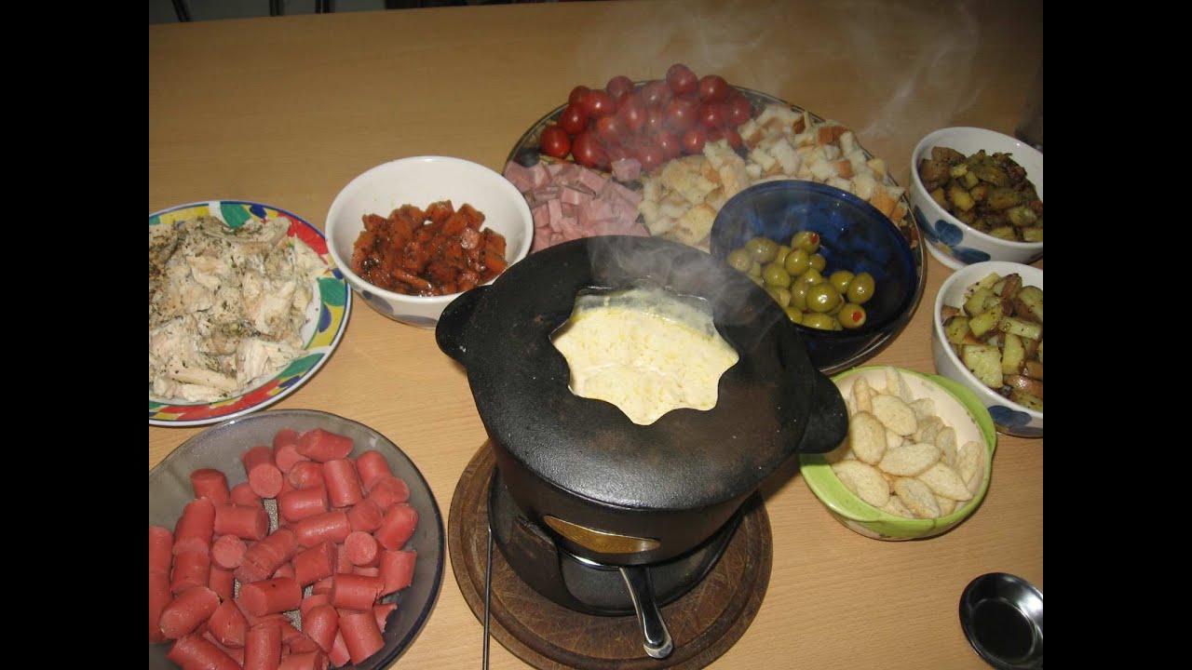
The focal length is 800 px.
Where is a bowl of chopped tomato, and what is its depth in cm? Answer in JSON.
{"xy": [426, 233], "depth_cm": 65.2}
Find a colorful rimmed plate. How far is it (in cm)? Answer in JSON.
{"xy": [311, 331], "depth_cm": 61.3}
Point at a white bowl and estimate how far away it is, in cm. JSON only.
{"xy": [420, 194], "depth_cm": 68.7}
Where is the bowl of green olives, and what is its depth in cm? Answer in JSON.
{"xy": [822, 266], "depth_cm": 64.6}
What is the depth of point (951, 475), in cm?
53.9
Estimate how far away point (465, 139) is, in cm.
80.0
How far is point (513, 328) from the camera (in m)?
0.417
